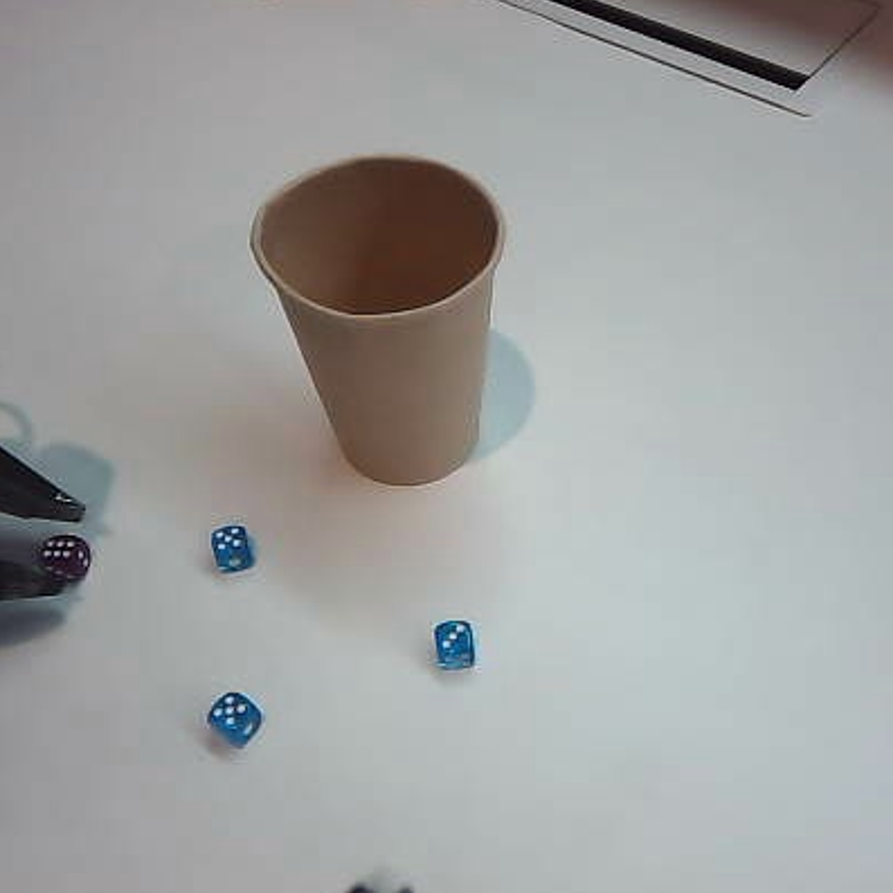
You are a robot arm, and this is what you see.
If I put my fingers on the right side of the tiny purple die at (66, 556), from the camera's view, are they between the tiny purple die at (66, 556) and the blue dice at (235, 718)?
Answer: yes
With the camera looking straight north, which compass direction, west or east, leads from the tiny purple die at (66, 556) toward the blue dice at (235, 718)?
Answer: east
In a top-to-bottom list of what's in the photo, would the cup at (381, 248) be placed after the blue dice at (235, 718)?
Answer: no
